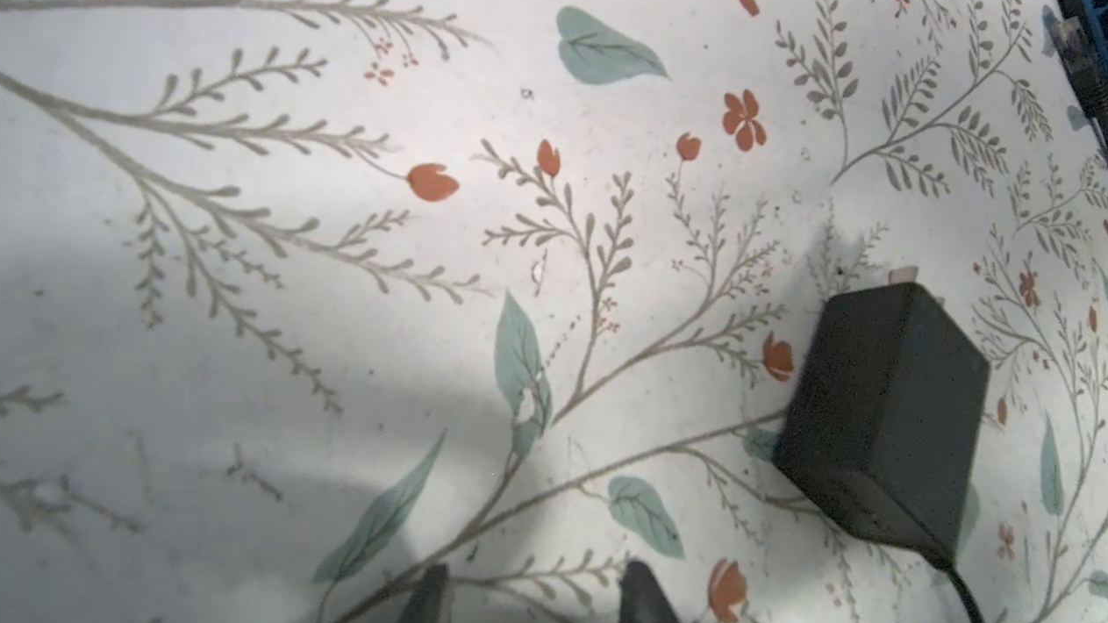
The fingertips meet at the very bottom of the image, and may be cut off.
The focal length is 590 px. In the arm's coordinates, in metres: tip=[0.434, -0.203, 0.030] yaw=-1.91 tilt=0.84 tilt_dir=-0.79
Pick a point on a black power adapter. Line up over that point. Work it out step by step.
Black power adapter: pixel (886, 418)
Spot straight below the gripper: (492, 581)
Error right in the image ≈ 0.081 m
Error up in the image ≈ 0.028 m
Image right, in the arm's axes = (cos(yaw), sin(yaw)) = (cos(-1.91), sin(-1.91)) = (-0.333, -0.943)
Image up, in the arm's axes = (-sin(yaw), cos(yaw)) = (0.943, -0.333)
Move = error right × image right + error up × image up = 0.081 × (-0.333, -0.943) + 0.028 × (0.943, -0.333) = (-0.001, -0.086) m
Goal = tip + move = (0.434, -0.203) + (-0.001, -0.086) = (0.433, -0.289) m
Distance to move = √((-0.001)² + (-0.086)²) = 0.086 m
Lined up before the move (within 0.02 m)? 0.086 ≥ 0.02, so no
